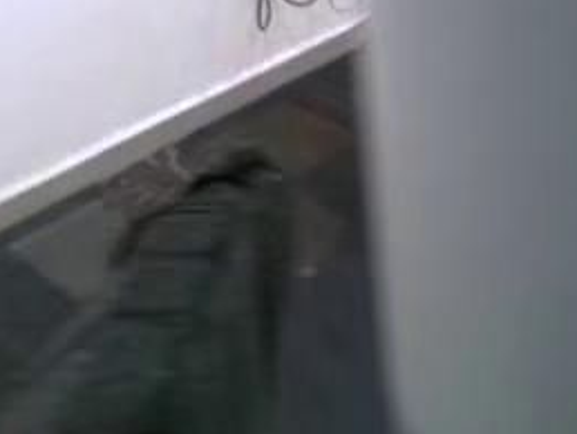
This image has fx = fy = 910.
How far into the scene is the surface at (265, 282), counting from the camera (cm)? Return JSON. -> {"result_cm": 8.7}
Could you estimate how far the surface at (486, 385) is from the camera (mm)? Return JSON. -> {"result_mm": 62}
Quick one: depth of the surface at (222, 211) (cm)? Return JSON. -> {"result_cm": 8.6}
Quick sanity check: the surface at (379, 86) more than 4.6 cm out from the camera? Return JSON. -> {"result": true}
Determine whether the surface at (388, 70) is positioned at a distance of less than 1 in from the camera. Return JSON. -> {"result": false}
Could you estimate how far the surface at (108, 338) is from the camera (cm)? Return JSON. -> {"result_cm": 7.2}
